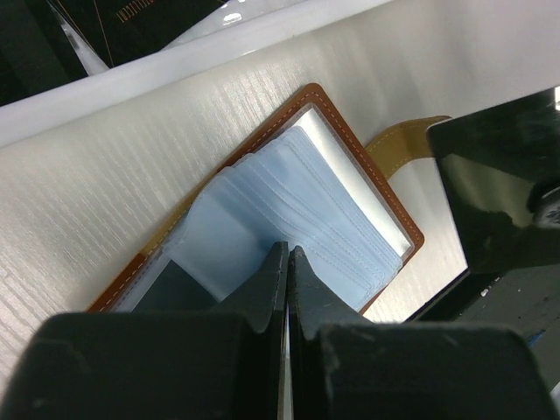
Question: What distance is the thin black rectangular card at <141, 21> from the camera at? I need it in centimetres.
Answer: 11.6 centimetres

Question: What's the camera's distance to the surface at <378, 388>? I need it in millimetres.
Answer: 29 millimetres

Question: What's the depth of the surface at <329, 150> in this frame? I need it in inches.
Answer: 5.9 inches

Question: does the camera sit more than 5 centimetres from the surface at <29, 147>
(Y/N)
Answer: Y

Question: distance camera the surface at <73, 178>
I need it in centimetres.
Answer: 12.1 centimetres

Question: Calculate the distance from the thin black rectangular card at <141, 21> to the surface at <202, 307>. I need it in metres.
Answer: 0.106 metres

